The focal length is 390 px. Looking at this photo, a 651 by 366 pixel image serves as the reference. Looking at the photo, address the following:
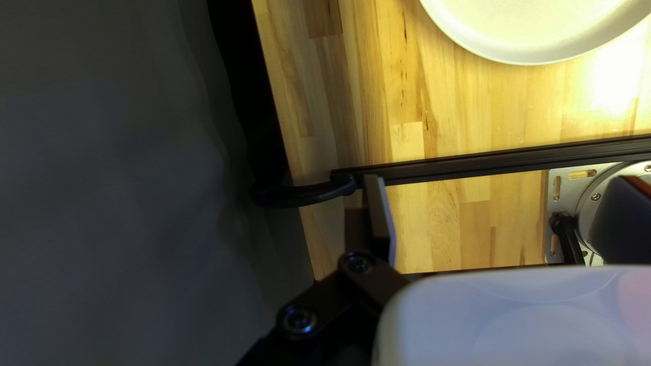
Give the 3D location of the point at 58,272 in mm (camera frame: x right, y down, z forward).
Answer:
(-186, 63, 271)

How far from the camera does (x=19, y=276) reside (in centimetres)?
24.6

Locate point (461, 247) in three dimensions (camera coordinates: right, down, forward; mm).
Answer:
(165, 78, 461)

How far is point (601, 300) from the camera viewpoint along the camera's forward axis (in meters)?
0.07

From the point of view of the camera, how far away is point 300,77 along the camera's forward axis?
40.2 cm

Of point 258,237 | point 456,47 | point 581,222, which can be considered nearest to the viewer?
point 456,47

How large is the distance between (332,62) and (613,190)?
29.6 cm

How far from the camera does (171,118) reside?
41.0 centimetres

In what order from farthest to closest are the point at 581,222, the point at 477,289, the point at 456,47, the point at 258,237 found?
the point at 258,237, the point at 581,222, the point at 456,47, the point at 477,289

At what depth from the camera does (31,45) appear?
273 mm

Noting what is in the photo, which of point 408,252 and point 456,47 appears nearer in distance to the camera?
point 456,47

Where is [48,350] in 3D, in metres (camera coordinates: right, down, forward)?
(-0.184, 0.112, 0.256)

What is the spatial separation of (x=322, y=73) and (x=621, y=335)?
367 mm

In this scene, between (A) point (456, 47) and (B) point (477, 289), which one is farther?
(A) point (456, 47)

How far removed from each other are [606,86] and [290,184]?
34.1 centimetres

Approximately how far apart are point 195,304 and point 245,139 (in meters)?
0.24

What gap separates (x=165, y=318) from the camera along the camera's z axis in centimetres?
36.4

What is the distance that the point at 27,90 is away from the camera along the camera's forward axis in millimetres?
266

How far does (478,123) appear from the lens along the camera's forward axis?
401 mm

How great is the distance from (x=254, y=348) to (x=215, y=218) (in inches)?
15.62

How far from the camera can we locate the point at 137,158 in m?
0.36

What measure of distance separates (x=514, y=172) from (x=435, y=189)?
83 mm

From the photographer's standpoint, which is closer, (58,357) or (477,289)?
(477,289)
